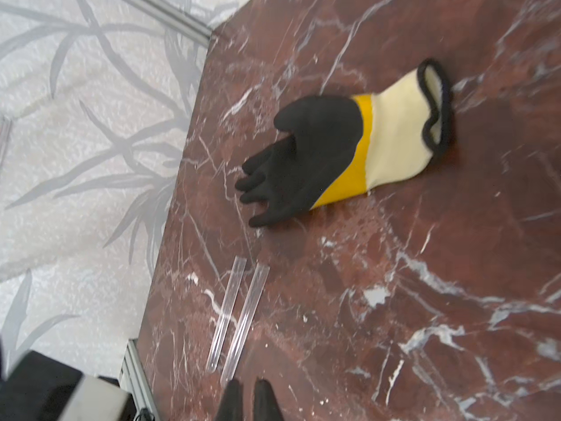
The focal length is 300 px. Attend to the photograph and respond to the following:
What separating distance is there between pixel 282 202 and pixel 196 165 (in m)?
0.326

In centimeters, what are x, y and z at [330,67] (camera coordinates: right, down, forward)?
(5.1, -14.3, 33.7)

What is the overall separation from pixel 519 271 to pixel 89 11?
0.767 meters

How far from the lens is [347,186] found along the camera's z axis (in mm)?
268

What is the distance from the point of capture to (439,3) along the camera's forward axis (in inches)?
10.02

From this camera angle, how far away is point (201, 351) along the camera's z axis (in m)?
0.426

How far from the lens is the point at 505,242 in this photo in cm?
18.9

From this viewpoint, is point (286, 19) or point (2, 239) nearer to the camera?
point (286, 19)

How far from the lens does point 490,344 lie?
7.22 inches

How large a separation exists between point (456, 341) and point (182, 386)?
411 millimetres

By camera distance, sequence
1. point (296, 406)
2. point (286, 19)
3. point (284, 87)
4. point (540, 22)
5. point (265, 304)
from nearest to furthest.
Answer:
point (540, 22) < point (296, 406) < point (265, 304) < point (284, 87) < point (286, 19)

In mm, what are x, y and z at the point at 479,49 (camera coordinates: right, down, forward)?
(132, -101, 224)

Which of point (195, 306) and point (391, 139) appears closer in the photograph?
point (391, 139)

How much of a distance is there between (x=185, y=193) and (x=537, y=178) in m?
0.536

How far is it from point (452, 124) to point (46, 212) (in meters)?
0.705

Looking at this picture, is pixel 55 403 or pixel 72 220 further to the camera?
pixel 72 220

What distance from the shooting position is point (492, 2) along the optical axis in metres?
0.225

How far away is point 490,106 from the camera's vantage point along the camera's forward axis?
21.2 centimetres

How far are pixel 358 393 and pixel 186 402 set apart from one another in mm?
315

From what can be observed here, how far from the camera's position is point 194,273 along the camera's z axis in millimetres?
495

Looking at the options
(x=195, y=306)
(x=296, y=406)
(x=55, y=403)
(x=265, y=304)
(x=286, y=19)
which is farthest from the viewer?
(x=195, y=306)

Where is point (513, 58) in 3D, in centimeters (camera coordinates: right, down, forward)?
(14.2, -8.8, 20.8)

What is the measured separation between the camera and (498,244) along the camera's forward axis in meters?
0.192
